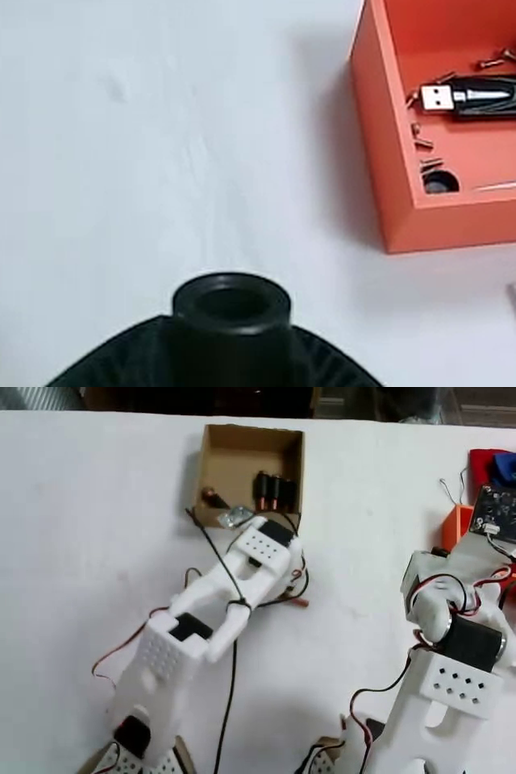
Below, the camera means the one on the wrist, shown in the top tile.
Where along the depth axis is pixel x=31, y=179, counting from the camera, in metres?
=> Around 0.319 metres.
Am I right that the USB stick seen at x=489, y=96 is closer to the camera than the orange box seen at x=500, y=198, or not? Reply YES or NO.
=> NO
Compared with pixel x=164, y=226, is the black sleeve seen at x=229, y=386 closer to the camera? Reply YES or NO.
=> YES
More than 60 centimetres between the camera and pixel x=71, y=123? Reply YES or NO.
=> NO
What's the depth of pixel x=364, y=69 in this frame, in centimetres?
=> I'd say 32.3 centimetres.
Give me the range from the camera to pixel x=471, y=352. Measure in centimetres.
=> It's about 29.3 centimetres away.
